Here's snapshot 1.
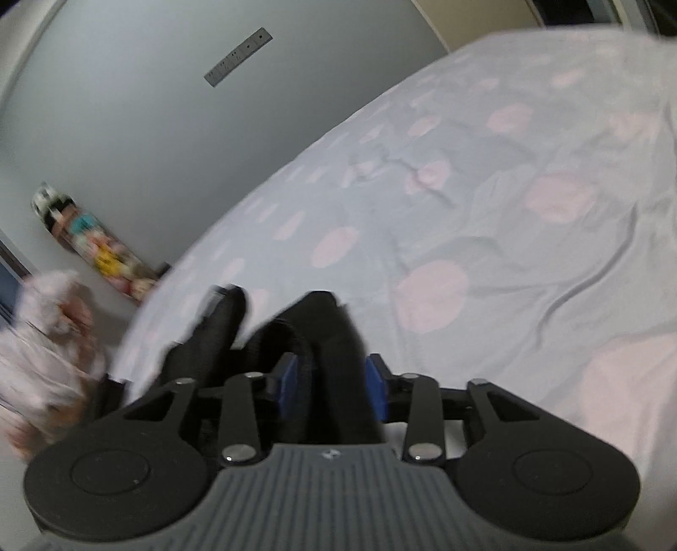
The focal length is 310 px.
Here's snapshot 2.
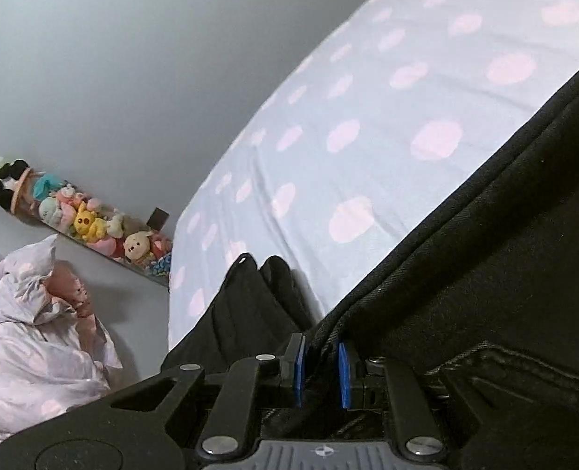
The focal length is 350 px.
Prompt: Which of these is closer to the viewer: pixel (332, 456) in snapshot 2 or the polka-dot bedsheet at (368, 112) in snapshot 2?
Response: Pixel (332, 456) in snapshot 2, I think.

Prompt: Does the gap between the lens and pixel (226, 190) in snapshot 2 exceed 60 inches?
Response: No.

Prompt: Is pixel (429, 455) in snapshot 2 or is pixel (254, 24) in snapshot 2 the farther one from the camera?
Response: Looks like pixel (254, 24) in snapshot 2.

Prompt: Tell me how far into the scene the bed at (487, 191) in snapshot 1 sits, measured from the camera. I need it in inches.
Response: Maybe 10.4 inches.

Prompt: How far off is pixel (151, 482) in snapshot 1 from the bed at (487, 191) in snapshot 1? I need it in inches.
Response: ~12.2 inches

